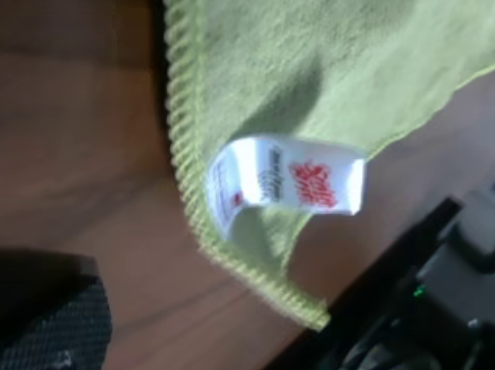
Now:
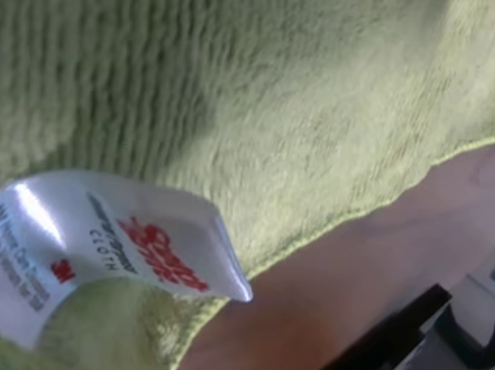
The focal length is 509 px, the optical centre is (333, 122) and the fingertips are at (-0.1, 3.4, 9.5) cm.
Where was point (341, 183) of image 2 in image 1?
[389, 114]
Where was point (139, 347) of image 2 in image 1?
[263, 248]
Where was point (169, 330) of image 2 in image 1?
[279, 238]
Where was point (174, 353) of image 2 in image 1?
[283, 253]
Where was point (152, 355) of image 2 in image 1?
[268, 255]
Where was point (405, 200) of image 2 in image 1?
[432, 122]
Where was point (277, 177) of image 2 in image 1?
[350, 115]
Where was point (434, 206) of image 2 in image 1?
[448, 127]
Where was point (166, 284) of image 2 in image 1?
[305, 204]
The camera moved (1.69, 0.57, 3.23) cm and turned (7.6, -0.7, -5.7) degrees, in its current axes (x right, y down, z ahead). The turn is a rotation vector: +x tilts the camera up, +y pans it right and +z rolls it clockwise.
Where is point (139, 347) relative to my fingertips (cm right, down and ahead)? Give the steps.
In image 1: (263, 248)
Lens distortion: small
Corrected for the turn = (263, 248) rotated by (-7.6, 0.7, 5.7) degrees = (250, 314)
Shift in x = 250 − 139 = 111 px
Pixels from centre = 250 − 333 = -83 px
Depth = (focal length × move right − pixels from centre × move ahead) / shift = (509 × 1.69 − (-83) × 3.23) / 111 = (860.21 − (-268.09)) / 111 = 1128.3 / 111 = 10.2 cm
Right of the camera = (x − centre x) × depth / focal length = (139 − 333) × 10.2 / 509 = -3.9 cm
Down from the camera = (y − centre y) × depth / focal length = (347 − 122) × 10.2 / 509 = 4.5 cm
Offset = (right, down, depth) − fingertips = (-3.9, 4.5, 10.2) − (-0.1, 3.4, 9.5) = (-3.8, 1.1, 0.7) cm
Between the fingers? maybe
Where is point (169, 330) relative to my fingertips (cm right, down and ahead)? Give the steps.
In image 1: (279, 238)
Lens distortion: small
Corrected for the turn = (279, 238) rotated by (-7.6, 0.7, 5.7) degrees = (268, 305)
Shift in x = 268 − 169 = 99 px
Pixels from centre = 268 − 333 = -65 px
Depth = (focal length × move right − pixels from centre × move ahead) / shift = (509 × 1.69 − (-65) × 3.23) / 99 = (860.21 − (-209.95)) / 99 = 1070.16 / 99 = 10.8 cm
Right of the camera = (x − centre x) × depth / focal length = (169 − 333) × 10.8 / 509 = -3.5 cm
Down from the camera = (y − centre y) × depth / focal length = (330 − 122) × 10.8 / 509 = 4.4 cm
Offset = (right, down, depth) − fingertips = (-3.5, 4.4, 10.8) − (-0.1, 3.4, 9.5) = (-3.4, 1.0, 1.3) cm
Between the fingers? maybe
